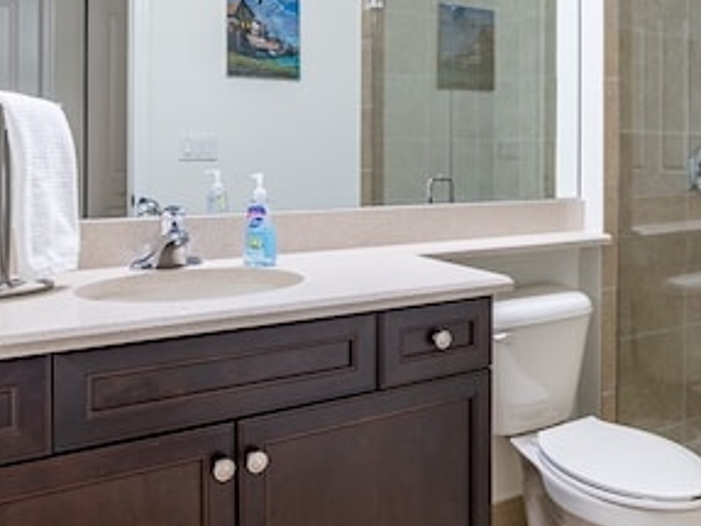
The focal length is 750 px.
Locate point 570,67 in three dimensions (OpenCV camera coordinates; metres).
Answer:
(0.69, -0.61, 2.22)

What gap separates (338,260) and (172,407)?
0.63m

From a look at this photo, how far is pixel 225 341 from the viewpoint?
4.21 feet

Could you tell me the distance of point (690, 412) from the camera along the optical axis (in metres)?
2.35

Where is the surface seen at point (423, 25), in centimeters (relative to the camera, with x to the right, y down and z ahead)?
(21, -69, 209)

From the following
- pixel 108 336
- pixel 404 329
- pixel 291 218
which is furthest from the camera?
pixel 291 218

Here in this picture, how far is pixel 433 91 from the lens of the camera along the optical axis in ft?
6.99

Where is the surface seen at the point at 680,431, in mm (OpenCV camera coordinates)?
(1047, 526, 2353)

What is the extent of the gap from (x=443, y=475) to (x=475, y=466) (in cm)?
8

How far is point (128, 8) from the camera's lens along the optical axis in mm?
1715

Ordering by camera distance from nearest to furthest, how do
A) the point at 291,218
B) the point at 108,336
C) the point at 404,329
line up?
the point at 108,336 → the point at 404,329 → the point at 291,218

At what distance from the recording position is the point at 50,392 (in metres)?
1.18

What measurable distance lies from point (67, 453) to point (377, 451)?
53 centimetres

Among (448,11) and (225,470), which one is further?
(448,11)

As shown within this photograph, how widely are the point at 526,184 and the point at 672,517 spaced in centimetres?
101

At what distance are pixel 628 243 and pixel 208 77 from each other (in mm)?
1343

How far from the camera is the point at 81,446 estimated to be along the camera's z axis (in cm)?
121

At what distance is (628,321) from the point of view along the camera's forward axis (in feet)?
7.55

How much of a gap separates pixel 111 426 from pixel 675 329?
1.78m

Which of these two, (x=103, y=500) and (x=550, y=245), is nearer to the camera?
(x=103, y=500)

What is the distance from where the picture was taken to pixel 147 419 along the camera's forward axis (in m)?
1.25

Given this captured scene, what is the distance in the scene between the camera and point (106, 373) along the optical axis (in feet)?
3.96

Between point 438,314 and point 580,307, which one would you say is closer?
point 438,314
